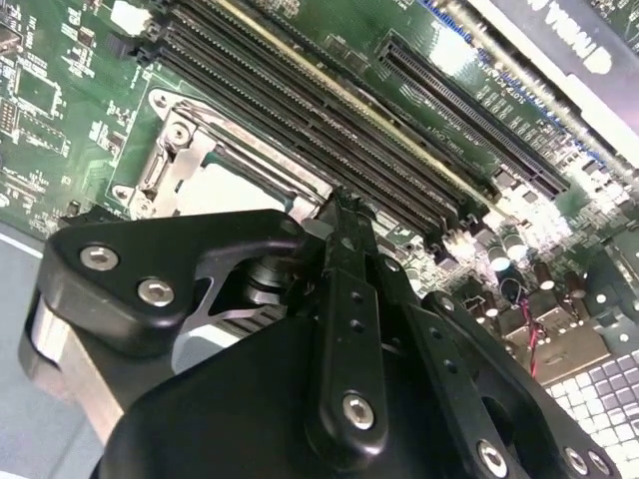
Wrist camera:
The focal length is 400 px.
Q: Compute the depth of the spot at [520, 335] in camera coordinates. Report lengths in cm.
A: I'd say 19.6 cm.
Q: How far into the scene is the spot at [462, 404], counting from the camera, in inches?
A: The spot at [462, 404] sits about 2.8 in away.
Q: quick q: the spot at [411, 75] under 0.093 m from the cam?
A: no
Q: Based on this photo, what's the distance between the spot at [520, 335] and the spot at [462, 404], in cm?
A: Roughly 14.6 cm in a straight line.
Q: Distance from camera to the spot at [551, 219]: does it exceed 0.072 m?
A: yes
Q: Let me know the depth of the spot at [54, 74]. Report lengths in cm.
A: 15.5 cm from the camera.
